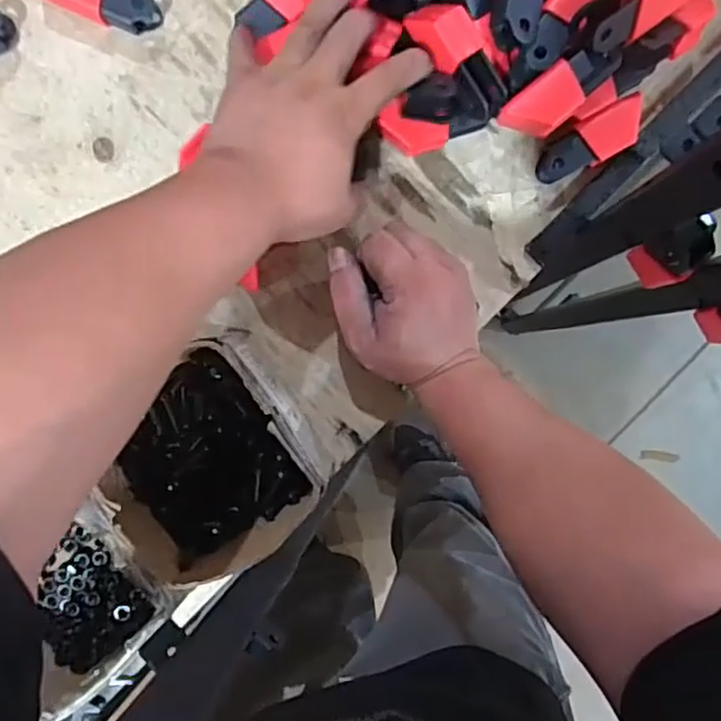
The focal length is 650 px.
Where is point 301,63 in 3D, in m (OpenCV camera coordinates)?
(-0.037, -0.185, 0.414)

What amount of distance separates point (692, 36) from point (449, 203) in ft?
0.667

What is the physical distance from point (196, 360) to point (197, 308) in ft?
0.528

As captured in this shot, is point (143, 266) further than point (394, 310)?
No

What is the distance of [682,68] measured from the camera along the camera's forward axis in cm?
51.4

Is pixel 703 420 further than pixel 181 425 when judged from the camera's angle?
Yes

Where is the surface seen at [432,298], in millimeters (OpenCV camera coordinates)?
(47, -41, 430)

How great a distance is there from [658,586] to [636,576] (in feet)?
0.035

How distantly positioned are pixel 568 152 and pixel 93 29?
0.369 metres

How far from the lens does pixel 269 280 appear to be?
512 millimetres

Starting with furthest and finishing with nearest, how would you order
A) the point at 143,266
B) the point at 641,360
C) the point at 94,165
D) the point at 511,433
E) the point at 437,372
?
the point at 641,360, the point at 94,165, the point at 437,372, the point at 511,433, the point at 143,266

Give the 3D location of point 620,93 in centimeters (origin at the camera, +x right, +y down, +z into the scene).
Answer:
(19.1, -19.6, 48.4)

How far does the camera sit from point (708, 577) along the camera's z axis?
12.65 inches

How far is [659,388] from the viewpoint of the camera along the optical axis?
1327 mm

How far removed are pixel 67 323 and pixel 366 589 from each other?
0.968m

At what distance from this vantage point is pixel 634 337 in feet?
4.317

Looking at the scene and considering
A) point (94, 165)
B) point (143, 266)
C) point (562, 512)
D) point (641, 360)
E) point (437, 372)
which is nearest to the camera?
point (143, 266)

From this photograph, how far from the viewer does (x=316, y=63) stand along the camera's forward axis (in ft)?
1.361

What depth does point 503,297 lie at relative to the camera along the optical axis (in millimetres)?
521

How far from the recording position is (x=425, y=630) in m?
0.697

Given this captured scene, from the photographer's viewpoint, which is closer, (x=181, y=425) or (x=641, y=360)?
(x=181, y=425)

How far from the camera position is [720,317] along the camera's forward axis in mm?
426

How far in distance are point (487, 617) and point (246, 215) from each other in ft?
1.724
